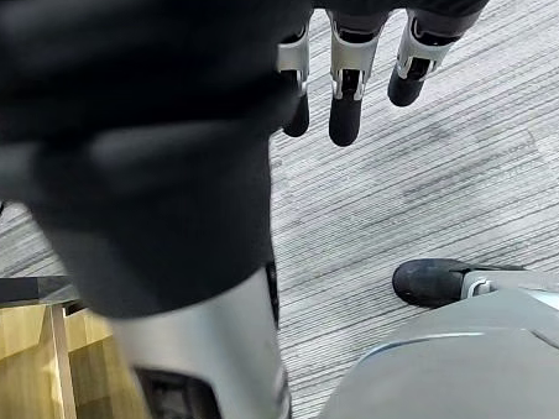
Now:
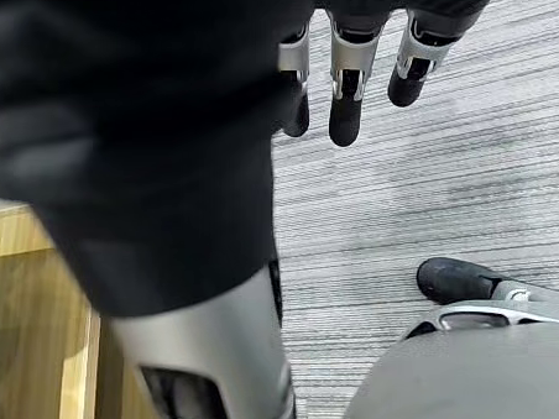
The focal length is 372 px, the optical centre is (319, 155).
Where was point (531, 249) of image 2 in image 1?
[490, 232]
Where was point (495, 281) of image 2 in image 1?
[463, 273]
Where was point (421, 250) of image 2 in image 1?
[391, 257]
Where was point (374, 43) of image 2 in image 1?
on the gripper
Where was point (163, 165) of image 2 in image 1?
on the gripper
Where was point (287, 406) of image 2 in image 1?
on the gripper
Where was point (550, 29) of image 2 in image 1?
hidden
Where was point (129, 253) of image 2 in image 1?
on the gripper
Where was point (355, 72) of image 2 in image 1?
on the gripper
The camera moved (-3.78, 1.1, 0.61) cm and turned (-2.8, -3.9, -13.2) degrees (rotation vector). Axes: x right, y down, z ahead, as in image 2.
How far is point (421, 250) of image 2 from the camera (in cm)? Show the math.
Match in image 1: (391, 257)
Lens distortion: small
Corrected for the turn = (391, 257) rotated by (2.8, 3.9, 13.2) degrees = (393, 256)
Disparity in x = 393 - 421 = -28 px
Pixels from centre = 393 - 319 = 74 px
Depth = (focal length * move right - pixels from centre * move ahead) / disparity = (372 * (-3.78) - 74 * 0.61) / (-28) = (-1406.16 - 45.14) / (-28) = -1451.3 / (-28) = 51.8 cm
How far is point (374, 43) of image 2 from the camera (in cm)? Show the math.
Match in image 1: it moves with the camera, so can't triangulate
Depth by eye ≈ 13.5 cm
